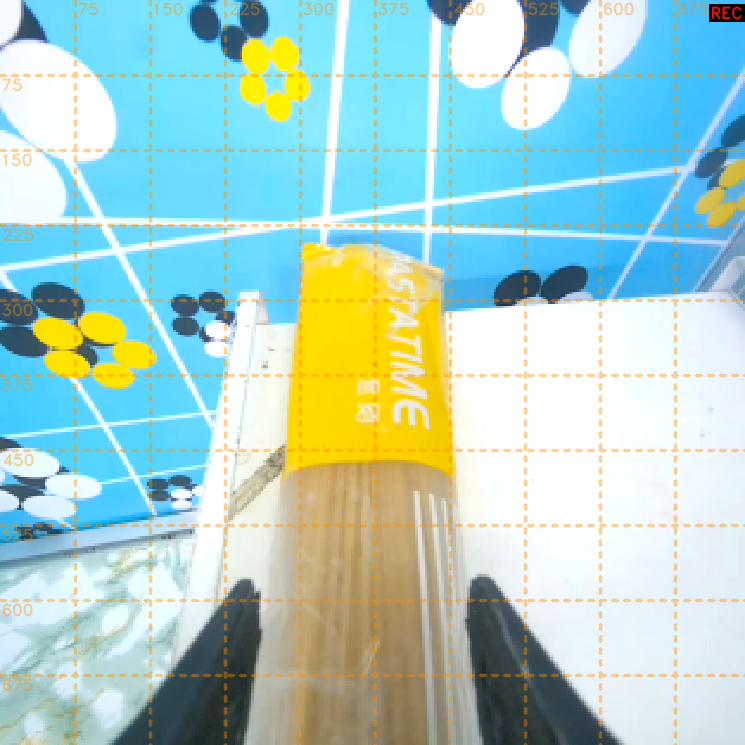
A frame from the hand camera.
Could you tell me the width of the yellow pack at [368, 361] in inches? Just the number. 2.9
